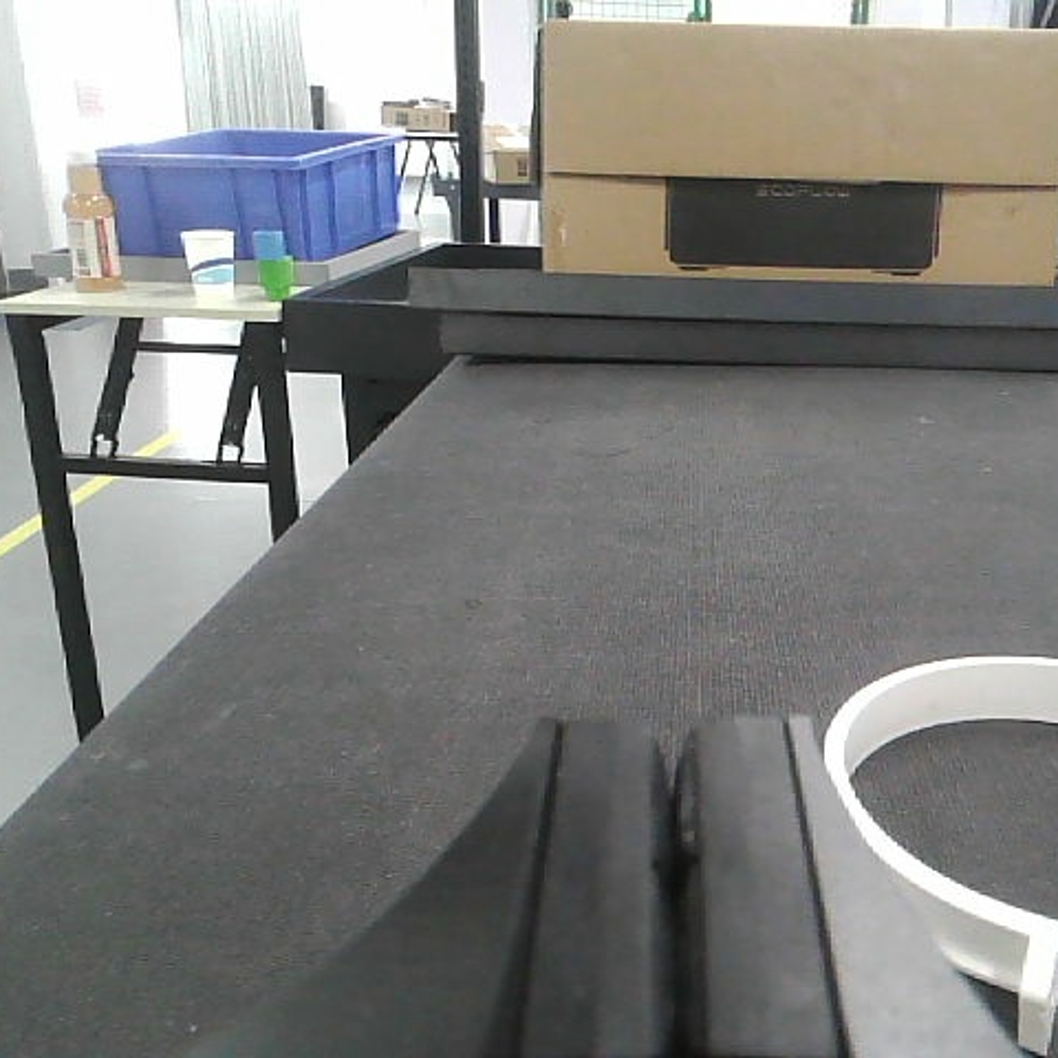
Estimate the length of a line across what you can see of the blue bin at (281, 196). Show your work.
Real size ≈ 42.6 cm
Opposite edges: (107, 190), (398, 200)
Apparent size = √((398 - 107)² + (200 - 190)²) = 291 px
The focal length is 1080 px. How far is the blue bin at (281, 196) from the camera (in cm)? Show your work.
Distance from the camera = focal length × real size / apparent size = 1080 × 42.6 / 291 = 158.1 cm
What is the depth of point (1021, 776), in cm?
39.2
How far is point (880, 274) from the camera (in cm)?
96.8
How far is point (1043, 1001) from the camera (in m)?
0.278
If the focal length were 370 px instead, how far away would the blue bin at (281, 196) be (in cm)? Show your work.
Distance from the camera = focal length × real size / apparent size = 370 × 42.6 / 291 = 54.2 cm
